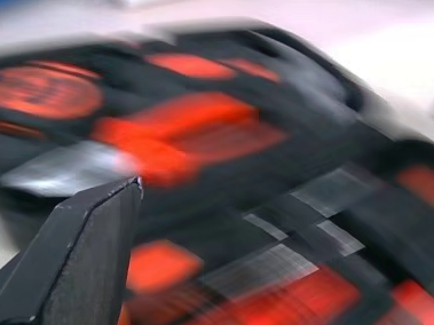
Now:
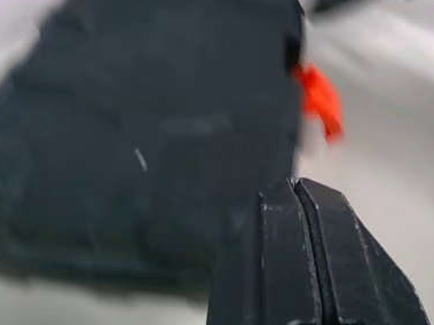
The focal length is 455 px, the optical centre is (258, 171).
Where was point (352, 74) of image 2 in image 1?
out of view
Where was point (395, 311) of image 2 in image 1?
on the gripper
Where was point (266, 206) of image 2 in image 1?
on the gripper
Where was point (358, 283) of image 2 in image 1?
on the gripper
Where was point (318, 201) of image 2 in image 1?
on the gripper
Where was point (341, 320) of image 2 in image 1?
on the gripper
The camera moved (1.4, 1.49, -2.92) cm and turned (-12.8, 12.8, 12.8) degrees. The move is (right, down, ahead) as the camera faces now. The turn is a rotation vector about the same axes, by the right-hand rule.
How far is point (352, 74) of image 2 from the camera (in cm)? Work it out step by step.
In image 1: out of view, so can't triangulate
Depth ≈ 31.0 cm
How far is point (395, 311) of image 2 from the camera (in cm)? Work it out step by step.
In image 1: it moves with the camera, so can't triangulate
Depth ≈ 6.1 cm
